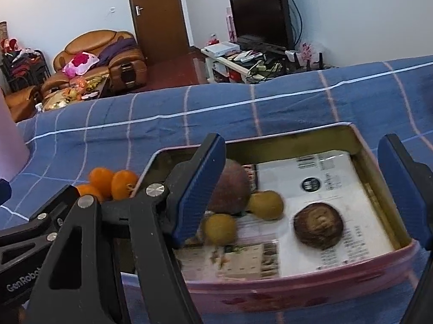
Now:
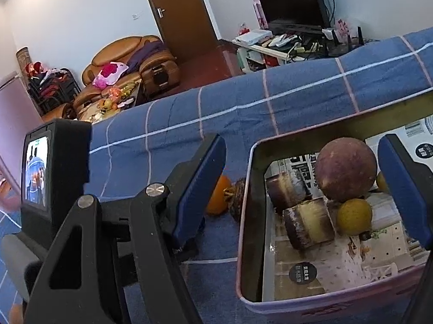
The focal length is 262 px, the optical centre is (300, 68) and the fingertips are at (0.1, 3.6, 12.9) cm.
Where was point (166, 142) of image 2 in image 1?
[100, 137]
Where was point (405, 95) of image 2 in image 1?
[299, 129]
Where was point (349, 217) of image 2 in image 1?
[213, 228]
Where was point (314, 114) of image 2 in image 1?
[221, 132]
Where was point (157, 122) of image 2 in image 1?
[96, 118]
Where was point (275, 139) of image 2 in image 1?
[180, 149]
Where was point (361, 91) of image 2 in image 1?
[265, 119]
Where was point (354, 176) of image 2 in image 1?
[223, 194]
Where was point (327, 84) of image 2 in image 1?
[237, 108]
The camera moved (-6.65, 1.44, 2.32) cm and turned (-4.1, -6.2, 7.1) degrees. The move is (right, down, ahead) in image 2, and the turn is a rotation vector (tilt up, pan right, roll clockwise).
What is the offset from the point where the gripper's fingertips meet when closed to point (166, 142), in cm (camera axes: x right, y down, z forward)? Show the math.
Match in image 1: (100, 137)
Lens distortion: too large to triangulate
Depth by eye ~ 29.1 cm
Right of the camera ~ -16.8 cm
Down from the camera ~ 9.3 cm
From the fingertips = (right, down, depth) - fingertips = (-16.8, 9.3, 29.1) - (0.1, 3.6, 12.9) = (-16.9, 5.7, 16.2) cm
Between the fingers? no
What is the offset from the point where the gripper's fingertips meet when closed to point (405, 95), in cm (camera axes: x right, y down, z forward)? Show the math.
Match in image 1: (299, 129)
Lens distortion: too large to triangulate
Depth by eye ~ 26.6 cm
Right of the camera ~ 11.4 cm
Down from the camera ~ 2.9 cm
From the fingertips = (right, down, depth) - fingertips = (11.4, 2.9, 26.6) - (0.1, 3.6, 12.9) = (11.3, -0.7, 13.7) cm
Between the fingers? no
